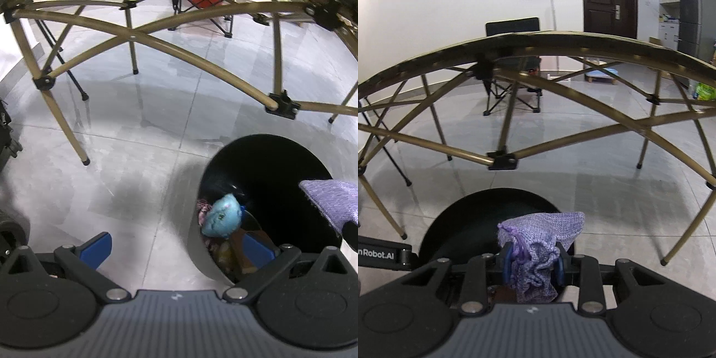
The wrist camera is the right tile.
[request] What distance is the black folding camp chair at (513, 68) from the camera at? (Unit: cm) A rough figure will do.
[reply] 22 cm.
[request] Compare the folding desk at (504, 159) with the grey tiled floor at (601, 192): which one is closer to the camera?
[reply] The folding desk.
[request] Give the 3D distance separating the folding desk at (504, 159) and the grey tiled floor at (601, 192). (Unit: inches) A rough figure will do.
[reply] About 18 in.
